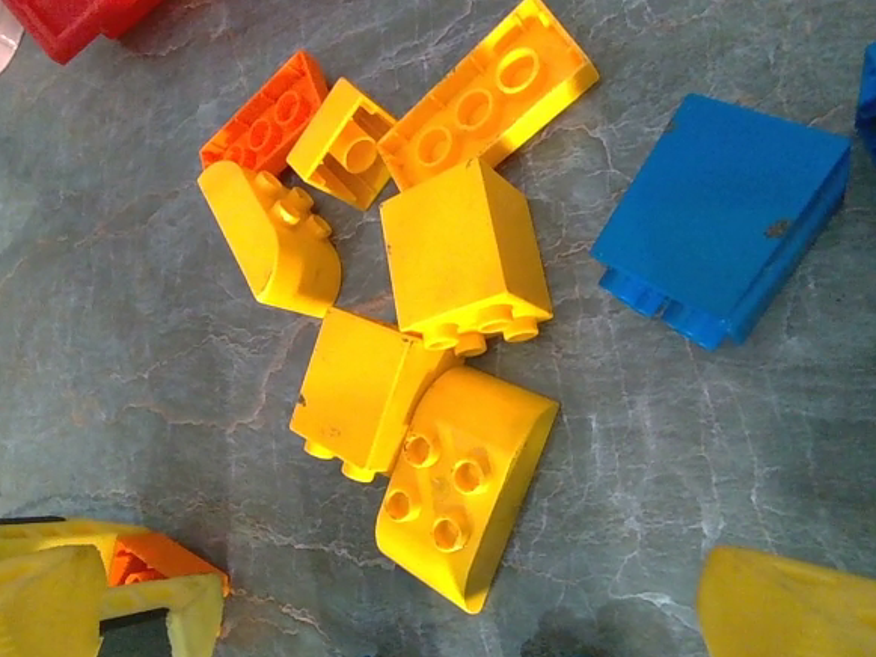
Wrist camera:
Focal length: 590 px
Sweeping your gaze down the frame from its upper edge, which would you notice first, the long orange-yellow brick at (486, 95) or the blue brick at (721, 217)? Return JSON. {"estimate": "the long orange-yellow brick"}
Of the blue brick at (721, 217) and the long orange-yellow brick at (486, 95), how many sit further right in the photo than the long orange-yellow brick at (486, 95): one or none? Return JSON. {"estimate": "one"}
To slide the blue brick at (721, 217) toward the centre of the photo, which side of it should I push, right or left? Return JSON. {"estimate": "right"}
Ranking the objects by how close they appear to the image's bottom edge, closest first, does the yellow cube at (463, 252) rank above the long orange-yellow brick at (486, 95)? Return JSON. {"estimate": "yes"}
